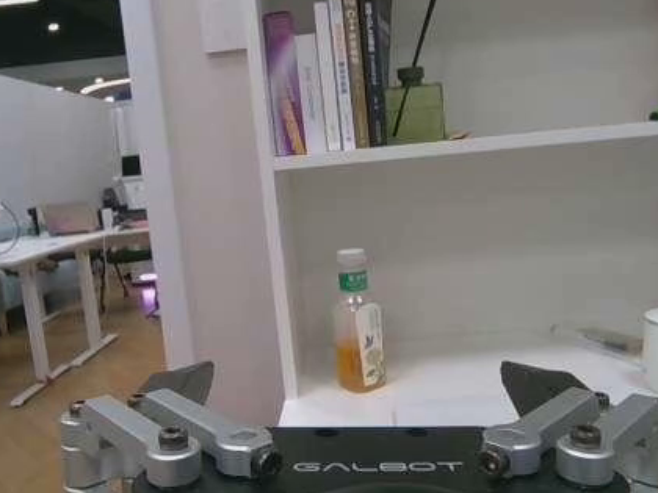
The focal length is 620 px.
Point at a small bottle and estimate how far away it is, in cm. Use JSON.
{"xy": [357, 316], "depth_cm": 86.6}
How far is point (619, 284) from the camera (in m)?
1.085
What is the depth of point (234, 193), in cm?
109.8
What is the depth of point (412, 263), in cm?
109.5
